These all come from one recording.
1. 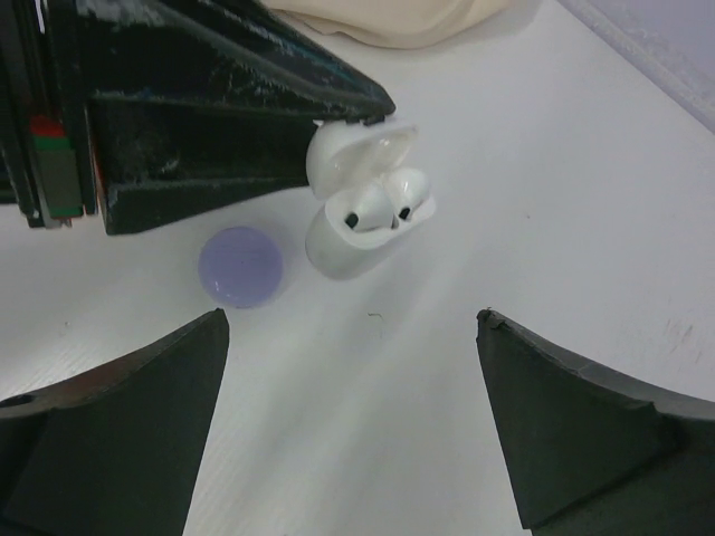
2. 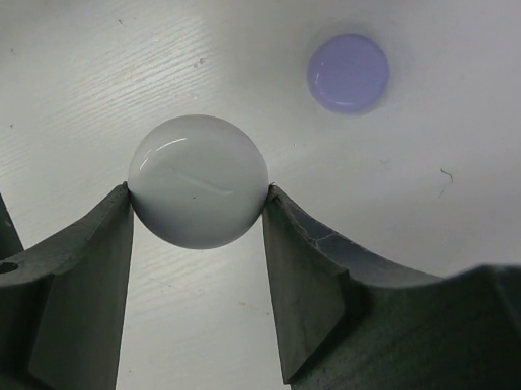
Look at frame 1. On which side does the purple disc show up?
left

